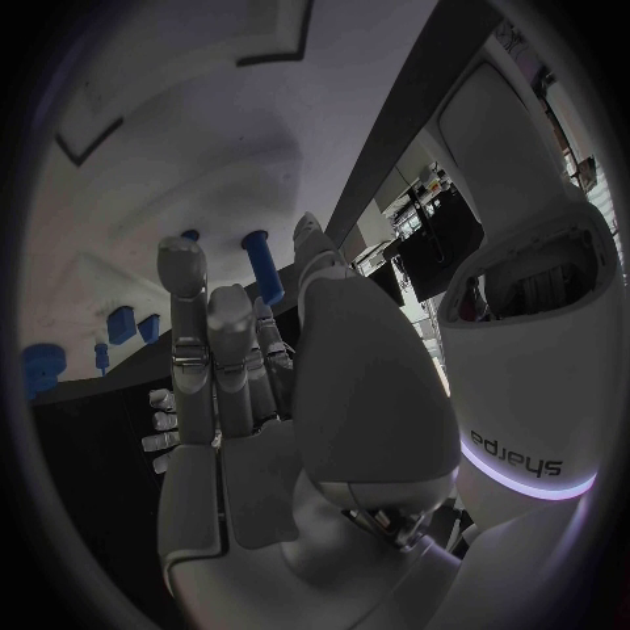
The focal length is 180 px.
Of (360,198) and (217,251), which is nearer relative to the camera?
(217,251)

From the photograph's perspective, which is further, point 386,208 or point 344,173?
point 386,208

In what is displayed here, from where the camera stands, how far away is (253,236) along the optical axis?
11.7cm

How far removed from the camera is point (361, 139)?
0.299 feet

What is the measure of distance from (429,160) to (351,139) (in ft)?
2.91

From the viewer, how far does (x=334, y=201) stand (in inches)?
5.82

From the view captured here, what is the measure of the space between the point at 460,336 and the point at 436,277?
1.01 metres

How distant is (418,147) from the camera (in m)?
0.61

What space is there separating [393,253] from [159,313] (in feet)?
6.82

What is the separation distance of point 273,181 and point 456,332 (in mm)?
178

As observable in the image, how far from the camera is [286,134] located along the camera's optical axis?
0.07 m

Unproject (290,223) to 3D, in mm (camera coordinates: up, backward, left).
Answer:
(61, -139, 17)

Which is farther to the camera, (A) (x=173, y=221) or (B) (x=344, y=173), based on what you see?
(B) (x=344, y=173)

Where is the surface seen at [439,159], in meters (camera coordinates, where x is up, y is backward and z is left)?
(0.189, -0.187, -0.195)

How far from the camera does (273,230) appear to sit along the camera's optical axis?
132 mm

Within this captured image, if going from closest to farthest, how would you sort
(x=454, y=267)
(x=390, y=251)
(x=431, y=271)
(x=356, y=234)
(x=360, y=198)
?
(x=360, y=198) < (x=454, y=267) < (x=431, y=271) < (x=356, y=234) < (x=390, y=251)

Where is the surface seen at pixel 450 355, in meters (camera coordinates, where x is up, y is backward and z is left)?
(-0.034, -0.149, -0.146)

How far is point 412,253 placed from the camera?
1.01m

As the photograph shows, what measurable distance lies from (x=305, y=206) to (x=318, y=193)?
0.044ft

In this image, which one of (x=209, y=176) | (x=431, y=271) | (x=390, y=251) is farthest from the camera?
(x=390, y=251)

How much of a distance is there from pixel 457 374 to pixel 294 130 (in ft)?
0.71

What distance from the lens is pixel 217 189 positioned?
70 mm

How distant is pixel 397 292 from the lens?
139.9cm
